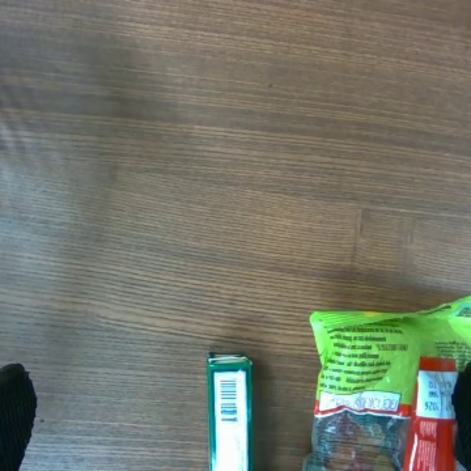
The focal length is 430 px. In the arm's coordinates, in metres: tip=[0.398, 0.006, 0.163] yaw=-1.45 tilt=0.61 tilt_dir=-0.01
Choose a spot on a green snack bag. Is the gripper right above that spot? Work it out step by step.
Green snack bag: pixel (395, 355)
Where the gripper would land: (218, 329)
Offset right in the image ≈ 0.099 m
Offset up in the image ≈ -0.011 m
Image right, in the arm's axes = (cos(yaw), sin(yaw)) = (cos(-1.45), sin(-1.45)) = (0.121, -0.993)
Image up, in the arm's axes = (-sin(yaw), cos(yaw)) = (0.993, 0.121)
Move = offset right * image right + offset up * image up = 0.099 * (0.121, -0.993) + (-0.011) * (0.993, 0.121) = (0.001, -0.100) m
Target = tip + move = (0.398, 0.006) + (0.001, -0.100) = (0.399, -0.094) m
Distance to move = sqrt(0.001^2 + (-0.100)^2) = 0.100 m
Lined up (within 0.02 m)? 0.100 >= 0.02, so no
